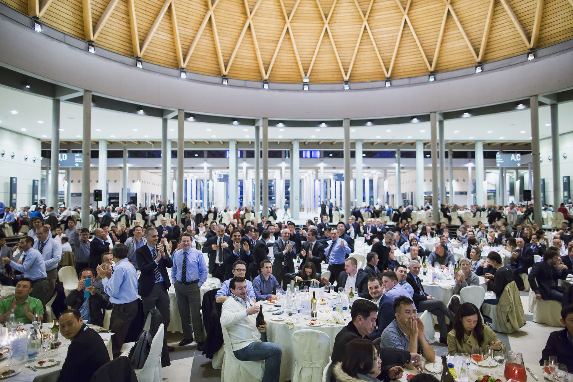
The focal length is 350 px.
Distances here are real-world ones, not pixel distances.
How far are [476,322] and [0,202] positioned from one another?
18032 millimetres

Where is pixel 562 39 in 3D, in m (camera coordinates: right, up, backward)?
(9.95, 5.47, -12.75)

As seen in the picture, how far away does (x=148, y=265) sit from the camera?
4715 mm

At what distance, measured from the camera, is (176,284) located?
17.0 ft

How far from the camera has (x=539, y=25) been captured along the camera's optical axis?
1309cm

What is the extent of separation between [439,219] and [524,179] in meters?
22.1

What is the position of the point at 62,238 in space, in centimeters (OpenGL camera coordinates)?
(-471, -101, -743)

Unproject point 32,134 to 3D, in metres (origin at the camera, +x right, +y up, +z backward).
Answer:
(-14.70, 3.26, -20.45)

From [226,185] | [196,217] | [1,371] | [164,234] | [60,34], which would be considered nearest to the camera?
[1,371]

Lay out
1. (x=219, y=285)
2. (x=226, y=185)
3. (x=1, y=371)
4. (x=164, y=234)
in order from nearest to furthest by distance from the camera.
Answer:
(x=1, y=371) < (x=219, y=285) < (x=164, y=234) < (x=226, y=185)

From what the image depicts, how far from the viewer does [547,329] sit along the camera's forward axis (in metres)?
5.79

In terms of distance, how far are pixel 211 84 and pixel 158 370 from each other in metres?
14.2

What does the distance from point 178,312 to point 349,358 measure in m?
4.26

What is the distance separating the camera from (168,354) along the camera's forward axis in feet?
13.0

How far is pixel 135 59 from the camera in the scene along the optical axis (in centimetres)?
1391

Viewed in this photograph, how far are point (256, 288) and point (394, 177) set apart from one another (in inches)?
1401

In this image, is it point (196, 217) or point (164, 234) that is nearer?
point (164, 234)

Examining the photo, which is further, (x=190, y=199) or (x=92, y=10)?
(x=190, y=199)

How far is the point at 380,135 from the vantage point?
2195 centimetres

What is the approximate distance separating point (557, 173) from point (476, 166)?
10.7 meters

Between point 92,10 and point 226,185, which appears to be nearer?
point 92,10

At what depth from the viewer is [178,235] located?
10172 millimetres

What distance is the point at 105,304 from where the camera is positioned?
439 centimetres
